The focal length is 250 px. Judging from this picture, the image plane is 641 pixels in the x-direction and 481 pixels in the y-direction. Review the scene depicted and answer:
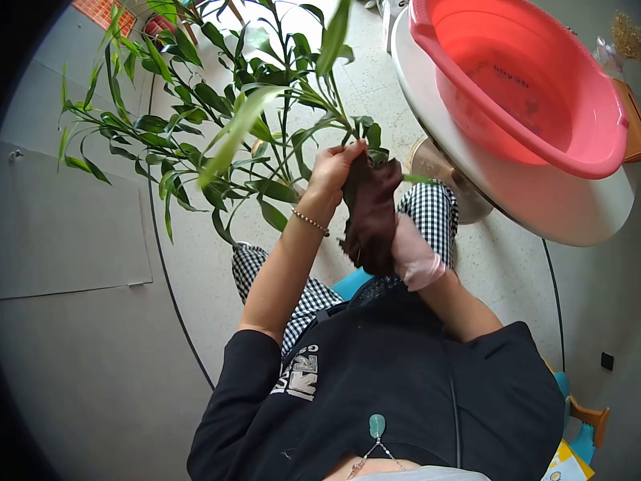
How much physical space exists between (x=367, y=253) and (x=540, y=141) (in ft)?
0.800

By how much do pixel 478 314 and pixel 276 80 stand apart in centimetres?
60.9

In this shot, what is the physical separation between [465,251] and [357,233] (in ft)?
2.845

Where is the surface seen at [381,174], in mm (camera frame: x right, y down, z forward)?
(90, -101, 354)

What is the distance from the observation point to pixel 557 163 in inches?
5.28

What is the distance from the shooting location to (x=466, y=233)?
0.962 m

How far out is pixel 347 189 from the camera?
348 millimetres

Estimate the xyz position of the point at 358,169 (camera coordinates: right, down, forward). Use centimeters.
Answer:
(5.2, -10.3, 34.3)

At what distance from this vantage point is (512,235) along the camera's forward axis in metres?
0.903

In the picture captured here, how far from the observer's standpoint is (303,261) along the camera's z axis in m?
0.333

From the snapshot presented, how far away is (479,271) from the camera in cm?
94.0

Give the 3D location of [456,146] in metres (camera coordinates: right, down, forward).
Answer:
(0.187, -0.136, 0.291)

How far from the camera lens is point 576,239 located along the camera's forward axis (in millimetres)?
250

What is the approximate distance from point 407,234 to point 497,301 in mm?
974

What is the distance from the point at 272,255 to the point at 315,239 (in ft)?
0.204

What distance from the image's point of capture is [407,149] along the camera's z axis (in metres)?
1.042

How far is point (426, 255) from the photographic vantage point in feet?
0.970
